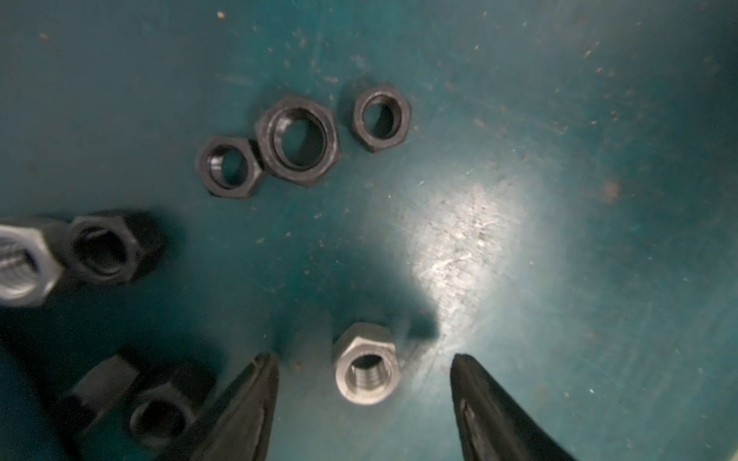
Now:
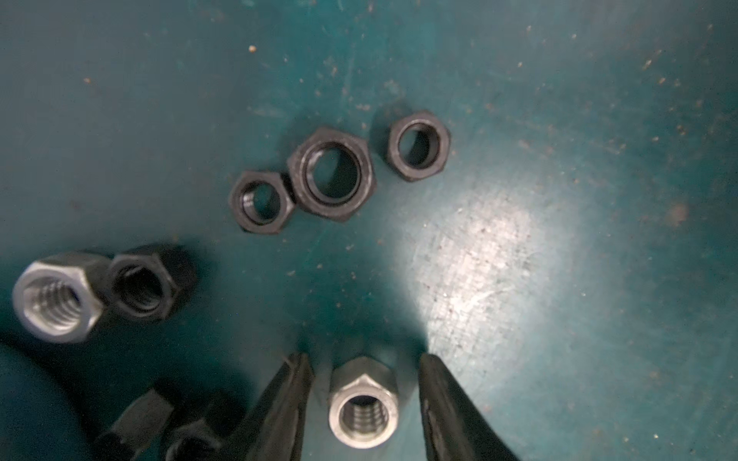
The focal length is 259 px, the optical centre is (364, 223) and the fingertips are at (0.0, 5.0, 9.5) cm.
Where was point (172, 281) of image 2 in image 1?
[136, 243]
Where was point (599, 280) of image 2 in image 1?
[545, 250]
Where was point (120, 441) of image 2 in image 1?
[81, 403]
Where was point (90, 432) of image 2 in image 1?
[46, 400]
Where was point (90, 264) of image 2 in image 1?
[48, 227]
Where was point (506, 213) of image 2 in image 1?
[464, 187]
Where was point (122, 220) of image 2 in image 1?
[83, 184]
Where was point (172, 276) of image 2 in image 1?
[137, 239]
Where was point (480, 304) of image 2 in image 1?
[439, 272]
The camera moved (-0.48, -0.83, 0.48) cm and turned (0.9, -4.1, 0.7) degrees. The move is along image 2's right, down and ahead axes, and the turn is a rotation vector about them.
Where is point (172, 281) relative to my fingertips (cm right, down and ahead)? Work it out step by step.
Match in image 1: (136, 243)
Lens distortion: small, but non-square pixels can throw off triangulation
Estimated depth ≈ 7.7 cm
Right of the camera = (x - centre x) × depth / focal length = (172 - 364) × 7.7 / 259 = -5.7 cm
Down from the camera = (y - centre y) × depth / focal length = (281 - 223) × 7.7 / 259 = 1.7 cm
Offset = (right, down, depth) - fingertips = (-5.7, 1.7, 7.7) - (0.0, 5.0, 9.5) = (-5.7, -3.3, -1.8) cm
Between the fingers? no
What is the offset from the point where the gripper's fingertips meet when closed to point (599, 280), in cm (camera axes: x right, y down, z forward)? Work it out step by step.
Match in image 1: (545, 250)
Lens distortion: small
With the camera's turn undone = (545, 250) rotated by (-0.9, 4.1, -0.7) degrees = (575, 253)
Shift in y = 253 - 280 = -27 px
Pixels from centre = 253 - 223 = 30 px
Depth = (focal length × move down - pixels from centre × move ahead) / shift = (259 × (-0.83) - 30 × 0.48) / (-27) = (-214.97 - 14.4) / (-27) = -229.37 / (-27) = 8.5 cm
Right of the camera = (x - centre x) × depth / focal length = (599 - 364) × 8.5 / 259 = 7.7 cm
Down from the camera = (y - centre y) × depth / focal length = (280 - 223) × 8.5 / 259 = 1.9 cm
Offset = (right, down, depth) - fingertips = (7.7, 1.9, 8.5) - (0.0, 5.0, 9.5) = (7.7, -3.1, -1.0) cm
Between the fingers? no
